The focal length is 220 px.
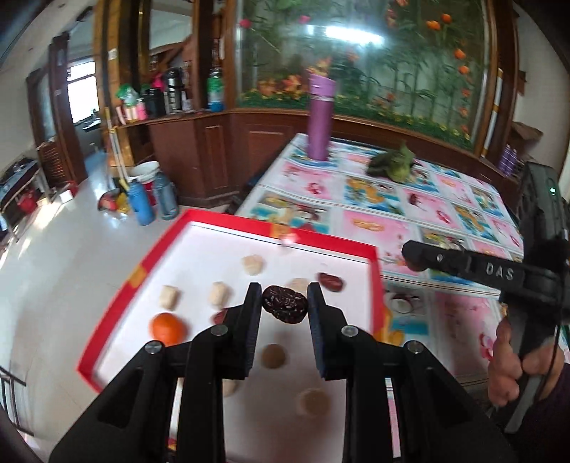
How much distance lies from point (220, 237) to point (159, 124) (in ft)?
4.677

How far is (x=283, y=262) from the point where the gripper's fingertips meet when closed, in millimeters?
131

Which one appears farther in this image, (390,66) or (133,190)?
(133,190)

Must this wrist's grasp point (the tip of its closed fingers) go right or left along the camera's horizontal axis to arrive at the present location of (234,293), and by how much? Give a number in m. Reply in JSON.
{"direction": "left", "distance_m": 0.050}

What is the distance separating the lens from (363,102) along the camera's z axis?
1.127 metres

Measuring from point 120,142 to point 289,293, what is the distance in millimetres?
2090

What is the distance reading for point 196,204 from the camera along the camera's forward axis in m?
1.610

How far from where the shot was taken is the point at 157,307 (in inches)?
7.82

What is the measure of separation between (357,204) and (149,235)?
1.480 m

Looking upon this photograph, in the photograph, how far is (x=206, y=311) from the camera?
20.3cm

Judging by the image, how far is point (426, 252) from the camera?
0.146 metres

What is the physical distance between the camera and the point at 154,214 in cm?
150.6

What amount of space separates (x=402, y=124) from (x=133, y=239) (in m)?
2.010

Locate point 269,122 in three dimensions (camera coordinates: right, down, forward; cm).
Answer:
(-8.3, -70.9, 124.9)

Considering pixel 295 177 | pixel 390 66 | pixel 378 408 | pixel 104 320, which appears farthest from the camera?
pixel 390 66

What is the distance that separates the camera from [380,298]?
0.200 m

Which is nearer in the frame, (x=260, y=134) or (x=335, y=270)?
(x=335, y=270)

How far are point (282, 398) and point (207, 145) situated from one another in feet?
4.860

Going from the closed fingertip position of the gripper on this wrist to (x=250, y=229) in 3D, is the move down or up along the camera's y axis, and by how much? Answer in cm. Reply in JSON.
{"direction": "up", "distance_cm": 4.1}

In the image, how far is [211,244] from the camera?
0.276 meters

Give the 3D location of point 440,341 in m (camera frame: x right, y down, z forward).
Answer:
(0.184, 0.124, 0.184)

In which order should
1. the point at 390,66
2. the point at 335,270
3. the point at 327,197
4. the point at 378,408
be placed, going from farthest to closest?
1. the point at 390,66
2. the point at 327,197
3. the point at 335,270
4. the point at 378,408

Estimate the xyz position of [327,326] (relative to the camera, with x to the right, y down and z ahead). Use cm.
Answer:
(1.8, 3.6, 8.1)

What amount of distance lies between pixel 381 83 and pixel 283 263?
137.6cm

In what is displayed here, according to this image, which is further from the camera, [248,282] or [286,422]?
[248,282]

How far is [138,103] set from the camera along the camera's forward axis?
1143mm

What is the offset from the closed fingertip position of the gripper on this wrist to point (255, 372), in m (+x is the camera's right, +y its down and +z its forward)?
(-0.023, 0.083, 0.029)
